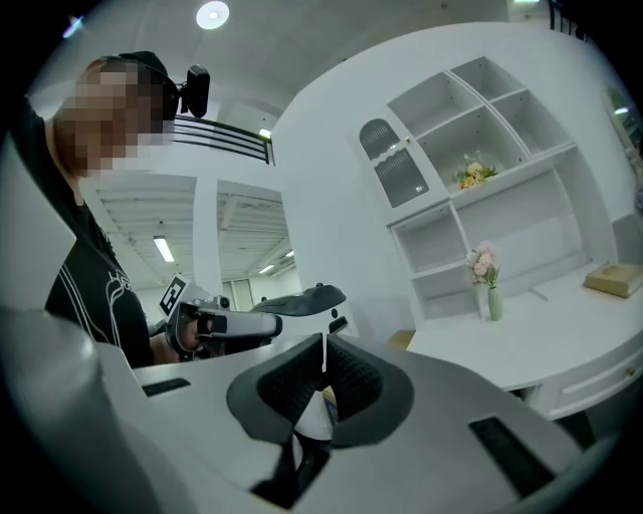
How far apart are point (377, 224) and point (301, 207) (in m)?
0.896

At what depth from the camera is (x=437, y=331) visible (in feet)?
1.739

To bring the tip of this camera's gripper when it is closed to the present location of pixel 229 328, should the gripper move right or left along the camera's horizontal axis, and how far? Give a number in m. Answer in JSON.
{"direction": "left", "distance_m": 0.090}

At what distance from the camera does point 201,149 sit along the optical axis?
4.317 feet

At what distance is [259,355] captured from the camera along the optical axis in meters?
0.074

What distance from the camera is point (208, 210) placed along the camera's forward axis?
1.213 m

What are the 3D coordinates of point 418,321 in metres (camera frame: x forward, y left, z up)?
(0.630, -0.456, -0.307)

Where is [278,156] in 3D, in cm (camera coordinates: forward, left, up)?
(194.4, 66.1, 150.8)

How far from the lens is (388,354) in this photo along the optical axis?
7.2 cm

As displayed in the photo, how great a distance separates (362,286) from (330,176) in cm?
101.2

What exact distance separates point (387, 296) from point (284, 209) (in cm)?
153.5

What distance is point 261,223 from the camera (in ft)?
9.447

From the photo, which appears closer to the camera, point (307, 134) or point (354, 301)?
point (354, 301)

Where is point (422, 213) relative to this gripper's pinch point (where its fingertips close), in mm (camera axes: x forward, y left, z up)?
(487, -448, 254)

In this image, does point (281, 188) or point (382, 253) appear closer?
point (382, 253)

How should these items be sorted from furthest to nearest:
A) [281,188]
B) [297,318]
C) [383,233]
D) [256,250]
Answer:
[256,250], [281,188], [383,233], [297,318]

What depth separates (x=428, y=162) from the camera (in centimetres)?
53.1

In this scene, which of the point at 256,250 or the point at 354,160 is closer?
the point at 354,160

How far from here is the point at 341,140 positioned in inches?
46.12

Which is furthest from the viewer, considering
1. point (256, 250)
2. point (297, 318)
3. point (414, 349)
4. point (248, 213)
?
point (256, 250)

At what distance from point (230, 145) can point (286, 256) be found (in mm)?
3364

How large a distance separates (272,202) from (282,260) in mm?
2989

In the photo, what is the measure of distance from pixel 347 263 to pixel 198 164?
192.4cm

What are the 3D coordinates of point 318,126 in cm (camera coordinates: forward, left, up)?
(135.2, 5.1, 143.5)

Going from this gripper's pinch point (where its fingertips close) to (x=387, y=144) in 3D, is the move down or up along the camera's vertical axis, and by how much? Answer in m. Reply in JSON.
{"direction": "up", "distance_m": 0.654}

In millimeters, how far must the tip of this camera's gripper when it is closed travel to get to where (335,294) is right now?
809

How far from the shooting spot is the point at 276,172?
1932 millimetres
